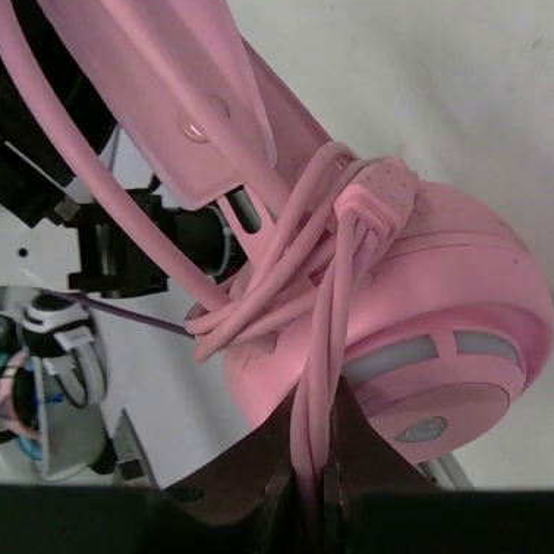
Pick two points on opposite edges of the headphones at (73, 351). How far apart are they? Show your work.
Actual size ~ 17.5 cm
Edge pixels: (30, 301), (104, 386)
Apparent size = sqrt((104 - 30)**2 + (386 - 301)**2) = 113 px
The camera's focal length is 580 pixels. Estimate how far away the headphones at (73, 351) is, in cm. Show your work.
Distance = focal length * actual size / apparent size = 580 * 17.5 / 113 = 89.8 cm
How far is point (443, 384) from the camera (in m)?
0.16
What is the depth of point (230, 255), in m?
0.52
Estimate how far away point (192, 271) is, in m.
0.15
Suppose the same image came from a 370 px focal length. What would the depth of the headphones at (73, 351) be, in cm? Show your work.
Distance = focal length * actual size / apparent size = 370 * 17.5 / 113 = 57.3 cm
